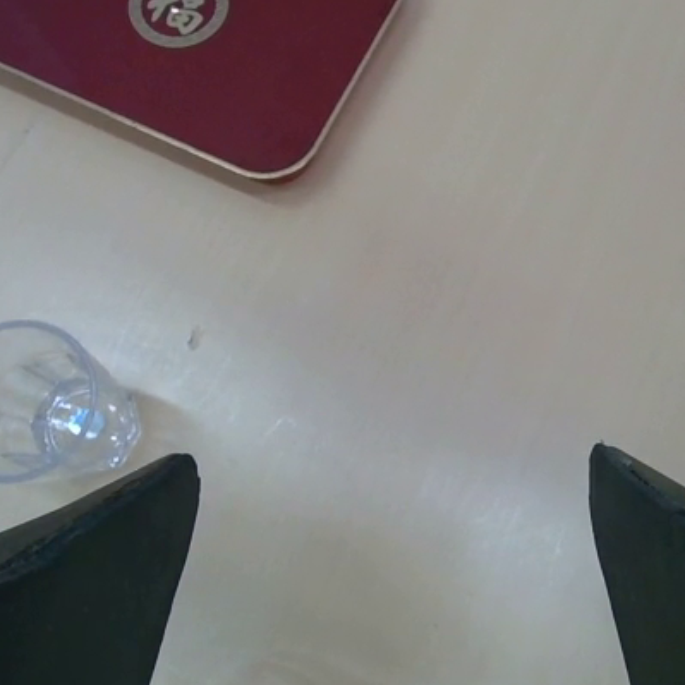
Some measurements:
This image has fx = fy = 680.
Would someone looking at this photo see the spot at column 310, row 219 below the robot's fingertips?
No.
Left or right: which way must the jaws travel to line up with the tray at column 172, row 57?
Left.
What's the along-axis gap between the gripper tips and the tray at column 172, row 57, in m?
Roughly 0.293 meters.
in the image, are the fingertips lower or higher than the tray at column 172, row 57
Lower.
